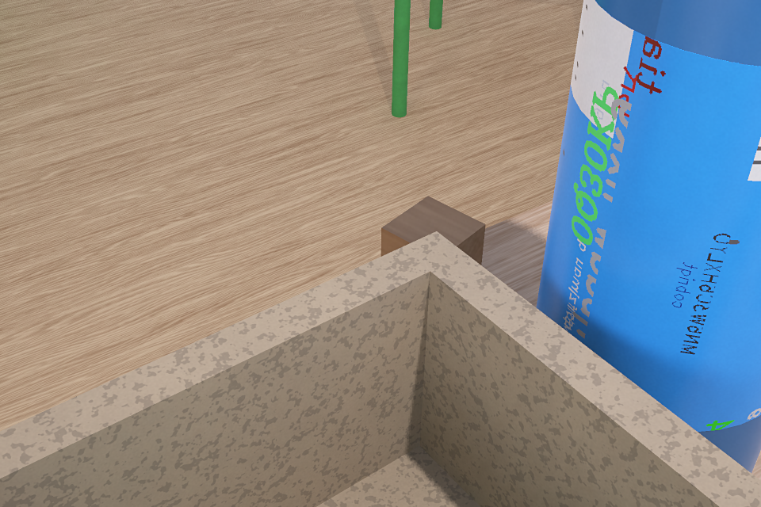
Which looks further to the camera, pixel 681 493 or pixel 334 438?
pixel 334 438

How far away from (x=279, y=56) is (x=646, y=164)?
1.803 meters

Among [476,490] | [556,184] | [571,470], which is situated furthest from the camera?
[476,490]

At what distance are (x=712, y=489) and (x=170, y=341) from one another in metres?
1.160

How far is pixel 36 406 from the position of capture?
47.74 inches

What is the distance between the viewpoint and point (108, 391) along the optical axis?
0.225 meters

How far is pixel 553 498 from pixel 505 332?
4.8 centimetres

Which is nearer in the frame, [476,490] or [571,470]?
[571,470]

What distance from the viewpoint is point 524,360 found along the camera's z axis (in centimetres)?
24.1

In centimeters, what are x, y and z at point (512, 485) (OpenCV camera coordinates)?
(3.7, 6.4, 26.9)

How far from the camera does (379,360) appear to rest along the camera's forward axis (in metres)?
0.269

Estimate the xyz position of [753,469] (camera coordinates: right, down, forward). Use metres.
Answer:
(0.118, 0.068, 0.305)

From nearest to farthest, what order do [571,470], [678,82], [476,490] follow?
1. [678,82]
2. [571,470]
3. [476,490]

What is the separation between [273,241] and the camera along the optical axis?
1485 millimetres

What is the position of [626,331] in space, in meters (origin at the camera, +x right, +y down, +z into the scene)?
(0.064, 0.020, 0.250)

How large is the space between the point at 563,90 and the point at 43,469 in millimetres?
1750

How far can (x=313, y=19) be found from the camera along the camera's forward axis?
2.102 meters

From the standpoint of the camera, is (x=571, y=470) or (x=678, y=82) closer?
(x=678, y=82)

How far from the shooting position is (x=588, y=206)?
0.242 meters

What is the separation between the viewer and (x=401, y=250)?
0.881ft

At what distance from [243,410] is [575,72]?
11.9 cm

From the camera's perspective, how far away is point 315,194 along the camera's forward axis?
158.4 centimetres

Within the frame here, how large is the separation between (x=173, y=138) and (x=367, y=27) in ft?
1.870
